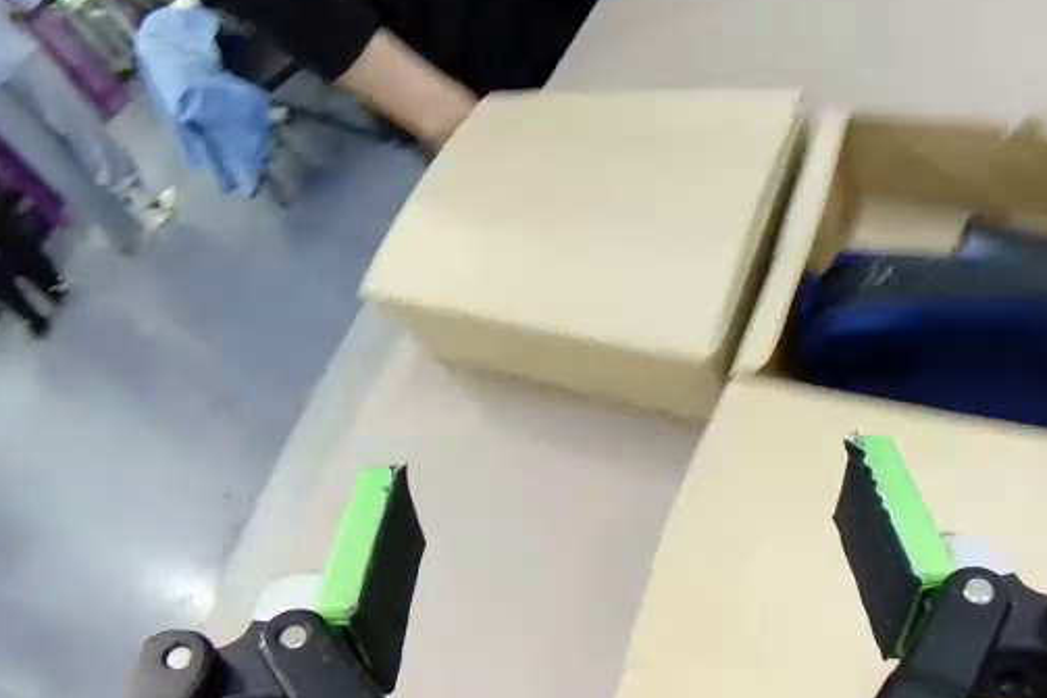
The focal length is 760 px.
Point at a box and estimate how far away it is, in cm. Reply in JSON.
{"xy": [581, 238], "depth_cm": 41.3}
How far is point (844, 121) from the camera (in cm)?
40.9
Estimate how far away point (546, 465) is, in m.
0.447
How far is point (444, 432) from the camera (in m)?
0.490
